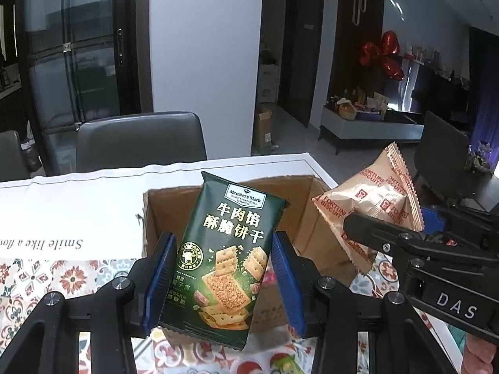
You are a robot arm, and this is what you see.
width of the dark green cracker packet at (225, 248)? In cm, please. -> About 4.4 centimeters, judging by the image.
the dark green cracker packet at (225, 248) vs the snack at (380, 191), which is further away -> My answer is the snack.
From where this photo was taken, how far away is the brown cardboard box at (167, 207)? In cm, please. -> I'd estimate 29.9 centimeters.
